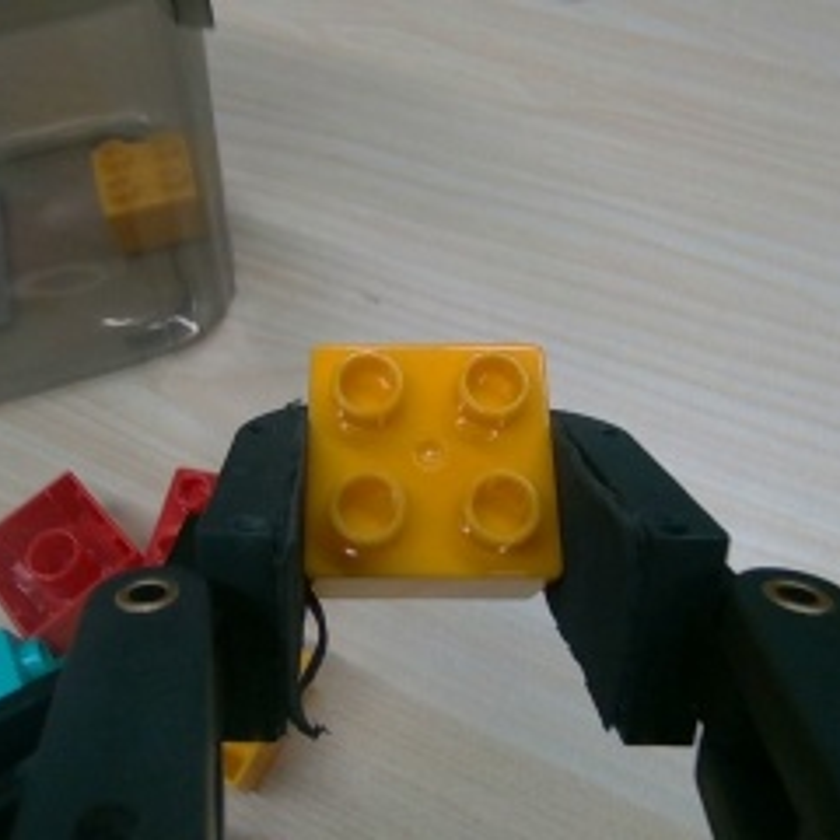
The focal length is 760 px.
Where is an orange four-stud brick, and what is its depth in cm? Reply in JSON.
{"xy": [428, 467], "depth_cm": 9.6}
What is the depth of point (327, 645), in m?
0.192
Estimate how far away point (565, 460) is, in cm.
9.1
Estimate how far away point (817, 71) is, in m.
0.307
